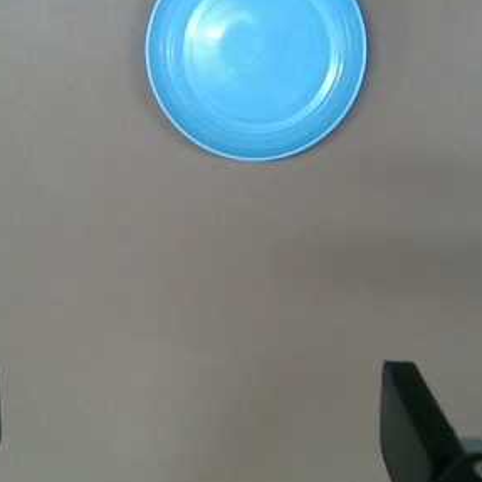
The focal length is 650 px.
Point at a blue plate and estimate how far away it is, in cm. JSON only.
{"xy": [257, 47], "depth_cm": 60.8}
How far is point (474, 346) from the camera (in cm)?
64.1
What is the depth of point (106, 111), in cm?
62.4
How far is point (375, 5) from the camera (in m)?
0.603
